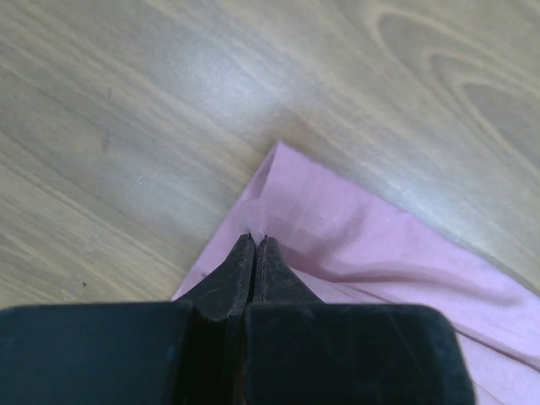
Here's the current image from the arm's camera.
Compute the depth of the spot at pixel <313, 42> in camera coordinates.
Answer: 16.7 centimeters
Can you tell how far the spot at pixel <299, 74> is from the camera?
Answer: 17.0 centimeters
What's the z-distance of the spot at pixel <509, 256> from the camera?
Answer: 19.3 centimeters
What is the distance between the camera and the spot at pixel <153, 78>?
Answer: 17.0 centimeters
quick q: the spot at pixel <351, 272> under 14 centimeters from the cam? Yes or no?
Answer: No
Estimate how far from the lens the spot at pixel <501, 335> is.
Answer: 20.2 centimeters
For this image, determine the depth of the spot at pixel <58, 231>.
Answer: 18.7 centimeters
